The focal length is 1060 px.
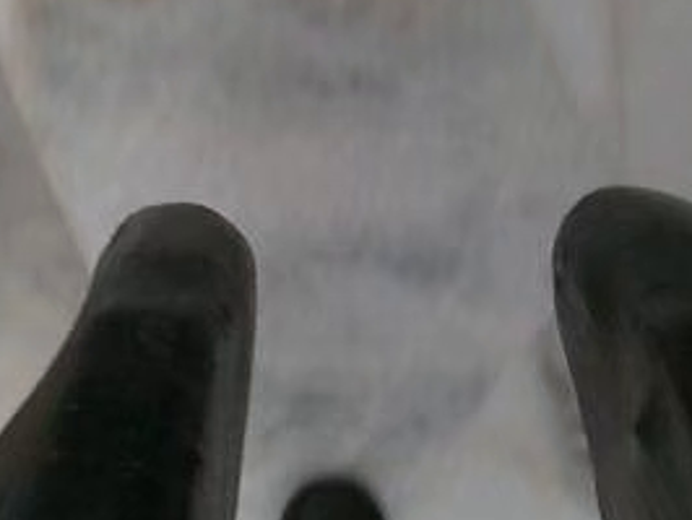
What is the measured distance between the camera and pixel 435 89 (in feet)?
2.110

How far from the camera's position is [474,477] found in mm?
640

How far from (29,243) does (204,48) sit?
154 mm

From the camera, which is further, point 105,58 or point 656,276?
point 105,58

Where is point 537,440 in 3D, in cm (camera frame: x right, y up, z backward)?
(11.5, -10.8, -64.4)

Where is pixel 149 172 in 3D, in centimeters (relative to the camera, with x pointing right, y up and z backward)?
(-11.6, 5.2, -62.6)

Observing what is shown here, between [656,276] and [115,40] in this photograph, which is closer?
[656,276]

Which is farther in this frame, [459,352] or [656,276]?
[459,352]

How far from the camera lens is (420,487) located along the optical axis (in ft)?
2.089

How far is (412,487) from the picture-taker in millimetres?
636

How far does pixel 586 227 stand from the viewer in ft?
0.348

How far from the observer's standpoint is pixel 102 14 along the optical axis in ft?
2.051

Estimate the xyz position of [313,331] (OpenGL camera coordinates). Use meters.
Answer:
(-0.019, -0.042, -0.632)

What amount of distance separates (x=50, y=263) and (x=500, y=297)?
0.268 metres

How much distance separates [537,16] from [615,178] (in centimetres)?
11.1

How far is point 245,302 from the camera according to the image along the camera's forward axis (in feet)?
0.284

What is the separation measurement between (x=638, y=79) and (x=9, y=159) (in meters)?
0.386

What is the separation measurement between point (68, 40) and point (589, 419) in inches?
22.72

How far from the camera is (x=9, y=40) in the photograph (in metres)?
0.619

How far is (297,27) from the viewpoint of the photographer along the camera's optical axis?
636 millimetres

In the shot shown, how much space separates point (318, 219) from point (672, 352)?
562 mm
